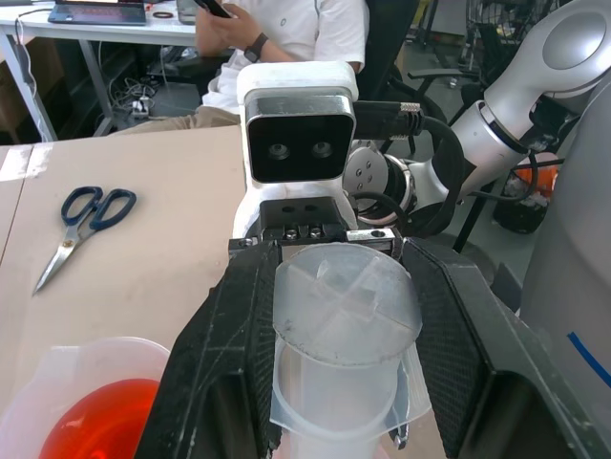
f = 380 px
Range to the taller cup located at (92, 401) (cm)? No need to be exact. 23
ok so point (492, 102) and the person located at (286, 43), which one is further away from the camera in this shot person located at (286, 43)
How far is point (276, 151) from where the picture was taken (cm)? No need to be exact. 16
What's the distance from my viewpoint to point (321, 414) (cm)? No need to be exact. 10
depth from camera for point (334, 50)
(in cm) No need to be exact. 93
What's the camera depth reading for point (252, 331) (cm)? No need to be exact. 6
